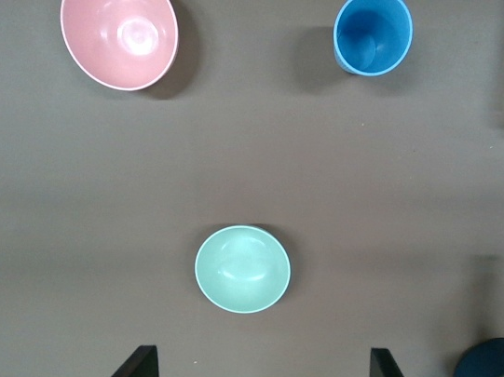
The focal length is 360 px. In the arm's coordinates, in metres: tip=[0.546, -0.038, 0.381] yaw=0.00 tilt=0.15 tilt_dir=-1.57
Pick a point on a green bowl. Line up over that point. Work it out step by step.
Green bowl: pixel (242, 264)
Spot straight below the gripper: (280, 196)
Offset right in the picture ≈ -0.061 m
Offset up in the picture ≈ -0.107 m
Picture right, in the arm's axes = (cos(yaw), sin(yaw)) = (cos(0.00), sin(0.00)) = (1.000, 0.000)
Picture up, in the arm's axes = (-sin(yaw), cos(yaw)) = (0.000, 1.000)
Move = offset right * picture right + offset up * picture up = -0.061 * (1.000, 0.000) + (-0.107) * (0.000, 1.000) = (-0.061, -0.107) m
Goal = tip + move = (0.546, -0.038) + (-0.061, -0.107) = (0.485, -0.145) m
Distance to move = sqrt((-0.061)^2 + (-0.107)^2) = 0.123 m
Lined up to begin with (within 0.02 m)? 0.123 >= 0.02, so no
